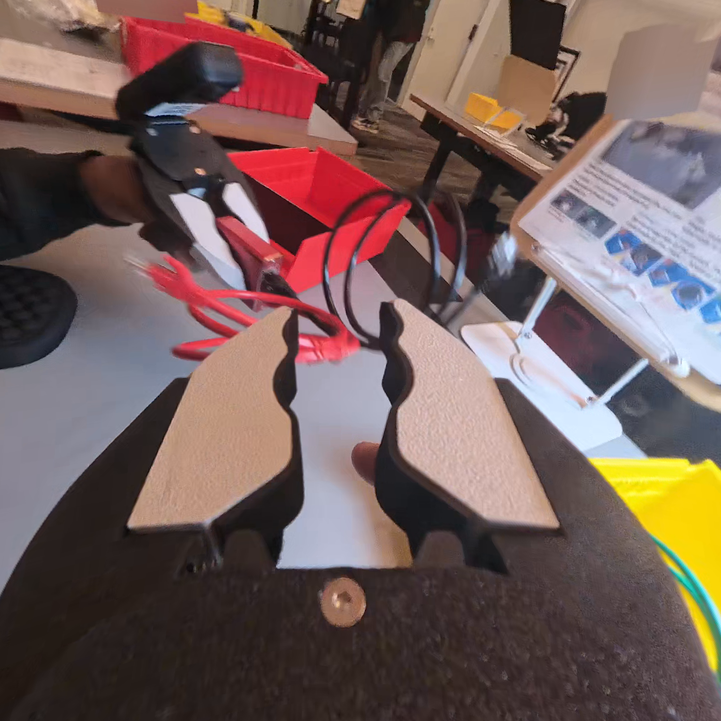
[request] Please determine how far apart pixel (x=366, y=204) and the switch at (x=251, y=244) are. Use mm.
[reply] Roughly 407 millimeters in a straight line.
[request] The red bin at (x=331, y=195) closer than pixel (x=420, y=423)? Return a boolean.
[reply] False
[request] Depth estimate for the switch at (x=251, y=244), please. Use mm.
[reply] The switch at (x=251, y=244) sits about 300 millimeters away.
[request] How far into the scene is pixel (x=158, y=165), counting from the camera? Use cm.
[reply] Pixel (x=158, y=165) sits about 27 centimeters away.
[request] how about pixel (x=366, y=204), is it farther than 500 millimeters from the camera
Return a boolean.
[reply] True
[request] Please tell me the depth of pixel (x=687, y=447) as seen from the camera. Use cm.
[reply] Maybe 178 centimeters.
